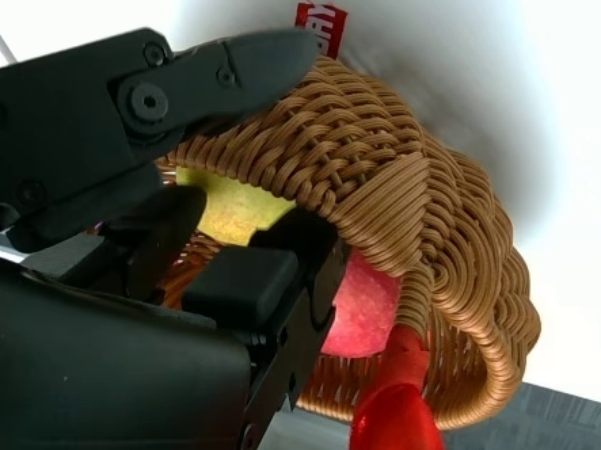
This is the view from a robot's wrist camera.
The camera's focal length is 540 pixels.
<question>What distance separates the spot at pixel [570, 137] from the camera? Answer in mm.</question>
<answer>Maybe 218 mm.</answer>
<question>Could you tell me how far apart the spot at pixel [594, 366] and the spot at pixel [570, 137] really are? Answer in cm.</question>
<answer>Straight line: 19 cm.</answer>
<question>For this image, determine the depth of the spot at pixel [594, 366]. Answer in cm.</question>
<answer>35 cm, roughly.</answer>
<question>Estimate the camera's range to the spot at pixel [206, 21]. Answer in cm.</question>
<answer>23 cm, roughly.</answer>
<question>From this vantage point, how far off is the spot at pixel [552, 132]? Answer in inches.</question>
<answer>The depth is 9 in.</answer>
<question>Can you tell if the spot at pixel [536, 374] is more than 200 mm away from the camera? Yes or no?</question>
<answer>Yes</answer>
